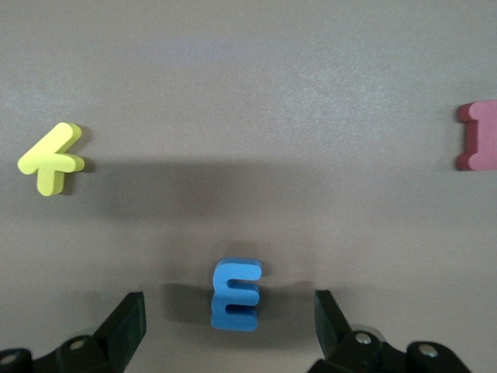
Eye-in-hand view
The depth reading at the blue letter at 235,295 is 149 mm.
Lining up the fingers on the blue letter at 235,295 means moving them 3 mm right and 8 mm up.
